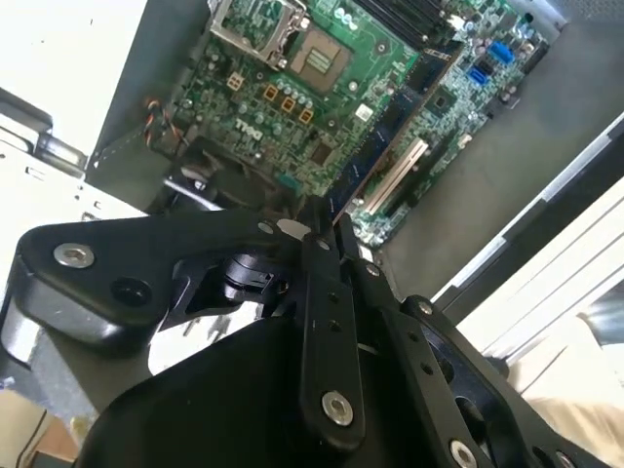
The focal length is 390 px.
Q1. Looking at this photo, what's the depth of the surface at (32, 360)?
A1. Looking through the camera, the surface at (32, 360) is about 7.0 centimeters away.

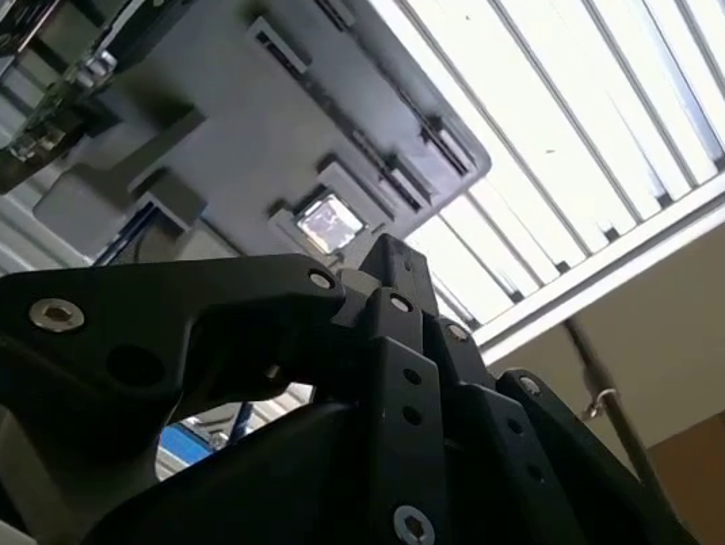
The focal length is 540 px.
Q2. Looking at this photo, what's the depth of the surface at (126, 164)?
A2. Looking through the camera, the surface at (126, 164) is about 24.3 centimeters away.

